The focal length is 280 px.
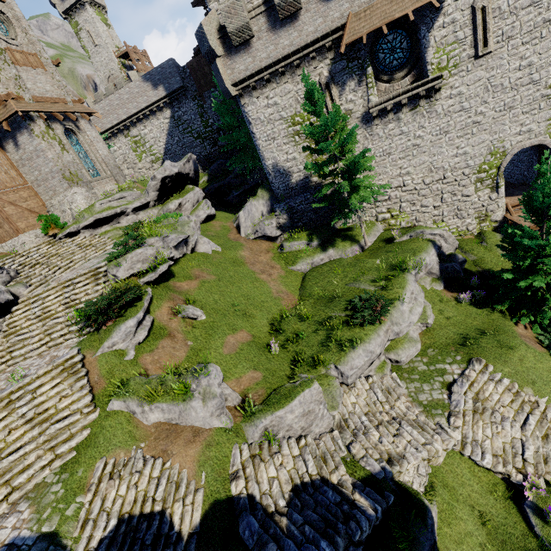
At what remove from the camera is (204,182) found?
32.4m

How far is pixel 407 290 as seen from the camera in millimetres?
13805

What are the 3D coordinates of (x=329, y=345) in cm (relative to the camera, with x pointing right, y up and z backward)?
(246, -321, -1259)

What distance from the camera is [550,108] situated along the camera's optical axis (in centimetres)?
1628

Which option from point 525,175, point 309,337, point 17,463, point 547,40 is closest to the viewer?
point 17,463

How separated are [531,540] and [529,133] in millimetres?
20463

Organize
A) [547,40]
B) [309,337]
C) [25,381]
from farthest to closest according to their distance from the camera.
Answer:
[547,40] → [309,337] → [25,381]

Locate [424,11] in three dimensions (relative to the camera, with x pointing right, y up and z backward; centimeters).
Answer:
(813, 1445, -1509)

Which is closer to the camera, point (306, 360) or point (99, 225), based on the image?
point (306, 360)

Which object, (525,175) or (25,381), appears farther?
(525,175)

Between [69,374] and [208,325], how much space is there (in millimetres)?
5498

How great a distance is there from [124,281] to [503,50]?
76.9ft

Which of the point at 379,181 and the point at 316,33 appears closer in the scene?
the point at 316,33

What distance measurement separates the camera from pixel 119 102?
31.4m

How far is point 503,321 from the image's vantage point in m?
13.7

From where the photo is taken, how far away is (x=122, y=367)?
1019cm

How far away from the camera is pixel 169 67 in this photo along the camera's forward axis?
29.0m

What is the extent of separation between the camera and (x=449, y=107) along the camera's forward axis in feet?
55.6

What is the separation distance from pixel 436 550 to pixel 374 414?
397 centimetres

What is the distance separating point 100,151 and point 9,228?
29.6ft

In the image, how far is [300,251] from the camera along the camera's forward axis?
762 inches

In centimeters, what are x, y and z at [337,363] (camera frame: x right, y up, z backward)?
(266, -376, -1173)

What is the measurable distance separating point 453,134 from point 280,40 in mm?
12206
